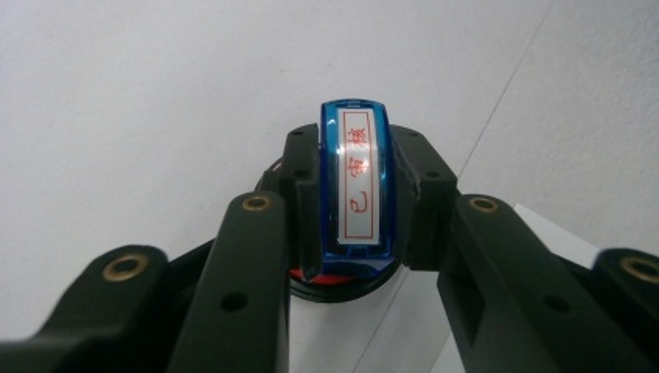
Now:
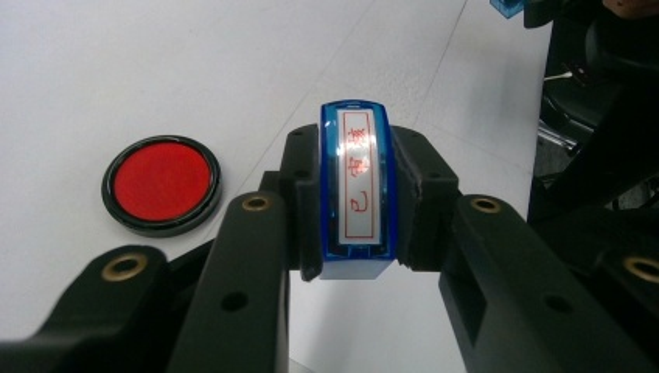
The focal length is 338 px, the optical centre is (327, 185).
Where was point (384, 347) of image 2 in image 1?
out of view
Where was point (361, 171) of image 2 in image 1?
moved
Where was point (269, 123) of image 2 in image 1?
[467, 114]
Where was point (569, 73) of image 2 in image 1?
out of view
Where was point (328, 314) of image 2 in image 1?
out of view
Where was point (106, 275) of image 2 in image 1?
on the gripper
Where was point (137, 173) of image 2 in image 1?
hidden
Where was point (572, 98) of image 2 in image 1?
out of view
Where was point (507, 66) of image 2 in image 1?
out of view
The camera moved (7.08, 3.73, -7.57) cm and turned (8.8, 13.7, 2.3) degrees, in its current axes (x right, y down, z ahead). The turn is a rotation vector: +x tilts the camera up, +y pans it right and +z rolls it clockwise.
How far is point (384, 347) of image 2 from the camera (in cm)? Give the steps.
Same point in image 1: out of view, so can't triangulate
Depth by eye ~ 19.1 cm
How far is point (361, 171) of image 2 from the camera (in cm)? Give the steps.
Same point in image 1: it moved, so can't triangulate
Depth by eye ~ 9.9 cm
